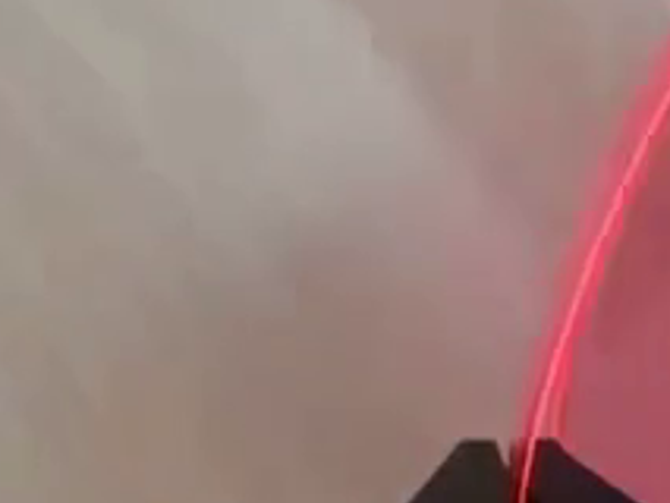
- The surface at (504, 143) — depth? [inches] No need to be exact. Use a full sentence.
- The range from the camera to the surface at (504, 143) is 7 in.
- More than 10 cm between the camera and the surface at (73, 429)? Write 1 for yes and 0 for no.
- 1
